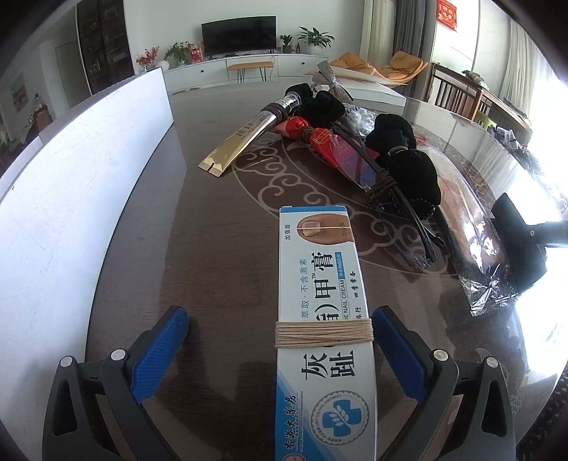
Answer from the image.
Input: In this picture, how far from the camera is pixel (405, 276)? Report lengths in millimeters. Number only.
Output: 131
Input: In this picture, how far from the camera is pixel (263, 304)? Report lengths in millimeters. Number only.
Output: 123
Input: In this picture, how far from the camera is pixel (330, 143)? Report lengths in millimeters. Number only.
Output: 179
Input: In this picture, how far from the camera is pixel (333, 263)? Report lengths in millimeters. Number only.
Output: 104
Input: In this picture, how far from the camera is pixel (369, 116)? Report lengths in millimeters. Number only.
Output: 218
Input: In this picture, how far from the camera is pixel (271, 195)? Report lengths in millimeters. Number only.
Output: 174
